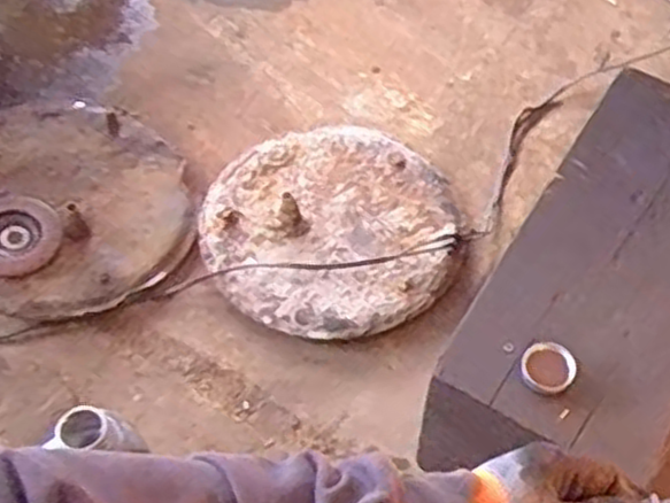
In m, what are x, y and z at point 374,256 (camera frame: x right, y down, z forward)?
(0.045, 0.006, 0.996)

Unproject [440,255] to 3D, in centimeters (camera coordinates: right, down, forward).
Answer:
(12.2, 0.5, 99.8)

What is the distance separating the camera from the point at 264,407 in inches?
36.41

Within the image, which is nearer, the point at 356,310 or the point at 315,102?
the point at 356,310

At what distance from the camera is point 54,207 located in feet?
3.431

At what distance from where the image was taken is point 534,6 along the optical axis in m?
1.280

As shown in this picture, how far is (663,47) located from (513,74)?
23.2cm

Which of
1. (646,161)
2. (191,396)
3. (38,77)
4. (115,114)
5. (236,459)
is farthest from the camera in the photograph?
(38,77)

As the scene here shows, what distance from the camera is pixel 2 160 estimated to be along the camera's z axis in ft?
3.552

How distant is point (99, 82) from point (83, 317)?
0.393 meters

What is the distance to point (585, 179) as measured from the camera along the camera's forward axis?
81.0cm

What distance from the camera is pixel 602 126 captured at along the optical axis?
84.2cm

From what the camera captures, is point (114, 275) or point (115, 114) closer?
point (114, 275)

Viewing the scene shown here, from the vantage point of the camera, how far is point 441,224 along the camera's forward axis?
1.025 metres

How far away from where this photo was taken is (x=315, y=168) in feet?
3.526

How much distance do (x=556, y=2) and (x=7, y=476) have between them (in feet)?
3.633

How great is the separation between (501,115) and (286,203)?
1.094ft

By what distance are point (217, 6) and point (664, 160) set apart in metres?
0.719

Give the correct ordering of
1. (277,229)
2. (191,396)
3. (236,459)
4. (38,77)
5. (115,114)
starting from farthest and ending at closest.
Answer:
(38,77) → (115,114) → (277,229) → (191,396) → (236,459)

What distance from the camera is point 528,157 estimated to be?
112.4cm

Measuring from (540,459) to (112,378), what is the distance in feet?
1.902

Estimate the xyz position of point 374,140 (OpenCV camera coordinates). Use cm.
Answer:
(5.1, -13.9, 111.6)

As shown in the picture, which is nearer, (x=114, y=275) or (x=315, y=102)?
(x=114, y=275)
